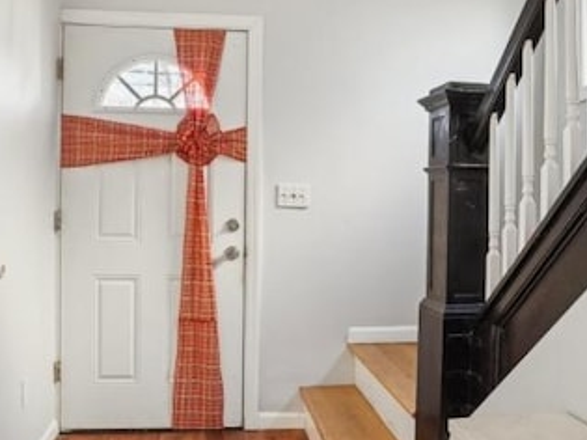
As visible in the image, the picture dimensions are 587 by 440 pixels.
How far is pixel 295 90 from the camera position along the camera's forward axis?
9.08ft

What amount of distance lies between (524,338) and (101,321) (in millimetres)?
1938

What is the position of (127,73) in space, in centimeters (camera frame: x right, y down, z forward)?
(-80, -71, 267)

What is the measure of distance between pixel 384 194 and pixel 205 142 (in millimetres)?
930

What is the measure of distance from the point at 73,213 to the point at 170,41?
0.94m

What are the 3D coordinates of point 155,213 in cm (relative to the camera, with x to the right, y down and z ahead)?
(-67, -3, 270)

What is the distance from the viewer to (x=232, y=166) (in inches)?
107

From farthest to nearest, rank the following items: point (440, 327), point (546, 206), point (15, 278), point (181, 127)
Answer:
point (181, 127)
point (15, 278)
point (440, 327)
point (546, 206)

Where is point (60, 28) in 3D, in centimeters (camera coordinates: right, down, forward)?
(-110, -90, 259)

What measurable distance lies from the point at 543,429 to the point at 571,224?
1.50 ft

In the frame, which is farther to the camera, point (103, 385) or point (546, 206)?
point (103, 385)

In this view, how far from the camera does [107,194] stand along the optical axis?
2.67 meters

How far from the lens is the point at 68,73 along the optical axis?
8.59 feet

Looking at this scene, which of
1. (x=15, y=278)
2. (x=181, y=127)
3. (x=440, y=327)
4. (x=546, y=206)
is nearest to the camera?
(x=546, y=206)

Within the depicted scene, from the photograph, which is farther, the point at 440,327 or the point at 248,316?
the point at 248,316

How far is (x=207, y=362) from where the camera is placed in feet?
8.92

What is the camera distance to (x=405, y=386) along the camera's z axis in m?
2.26

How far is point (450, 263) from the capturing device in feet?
5.53

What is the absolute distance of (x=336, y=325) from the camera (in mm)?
2843

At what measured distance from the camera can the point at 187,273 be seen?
2678 millimetres

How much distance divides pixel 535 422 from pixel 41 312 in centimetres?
201

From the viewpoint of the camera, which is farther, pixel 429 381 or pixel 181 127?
pixel 181 127

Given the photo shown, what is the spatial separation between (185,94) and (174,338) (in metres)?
1.17
